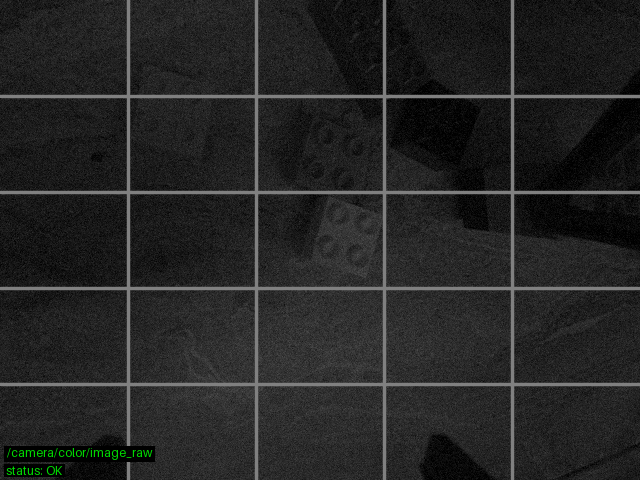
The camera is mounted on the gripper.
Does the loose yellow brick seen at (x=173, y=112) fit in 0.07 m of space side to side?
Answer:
Yes
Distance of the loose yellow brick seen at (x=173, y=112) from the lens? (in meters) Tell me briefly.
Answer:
0.162 m.
